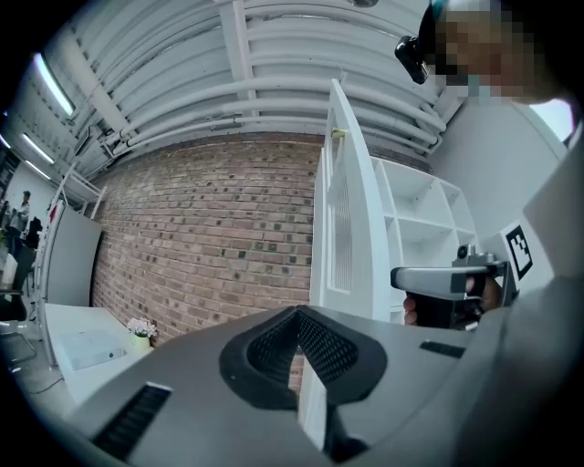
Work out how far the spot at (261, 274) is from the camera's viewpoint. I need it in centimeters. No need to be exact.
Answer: 67
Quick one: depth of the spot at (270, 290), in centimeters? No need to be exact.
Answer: 64
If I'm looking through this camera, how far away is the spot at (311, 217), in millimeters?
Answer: 766
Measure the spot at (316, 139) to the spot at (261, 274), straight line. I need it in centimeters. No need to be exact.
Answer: 111
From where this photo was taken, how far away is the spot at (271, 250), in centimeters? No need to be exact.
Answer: 70
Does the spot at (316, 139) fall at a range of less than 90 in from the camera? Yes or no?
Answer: yes
